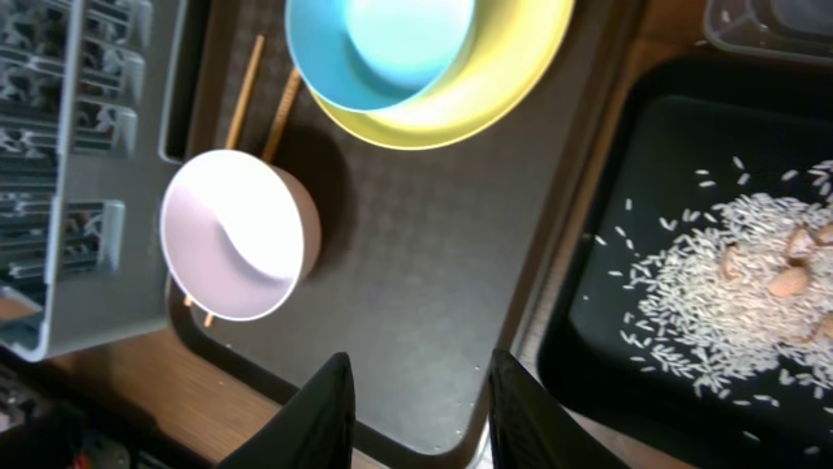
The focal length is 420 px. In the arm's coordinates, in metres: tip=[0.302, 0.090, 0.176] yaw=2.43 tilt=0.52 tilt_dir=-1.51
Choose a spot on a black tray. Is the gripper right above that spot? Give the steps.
Black tray: at (414, 297)
Where the gripper would land: (521, 271)
Offset right in the picture: about -0.073 m
Offset up in the picture: about -0.024 m
Picture right, in the arm's axes = (cos(yaw), sin(yaw)) = (cos(2.43), sin(2.43)) = (-0.757, 0.653)
Picture up, in the arm's axes = (-sin(yaw), cos(yaw)) = (-0.653, -0.757)
Move = offset right * picture right + offset up * picture up = -0.073 * (-0.757, 0.653) + (-0.024) * (-0.653, -0.757) = (0.071, -0.030) m
New position = tip + move = (0.302, 0.090) + (0.071, -0.030) = (0.373, 0.060) m
Length of the move = sqrt(0.071^2 + (-0.030)^2) = 0.077 m
Lined up (within 0.02 m)? 0.077 >= 0.02, so no
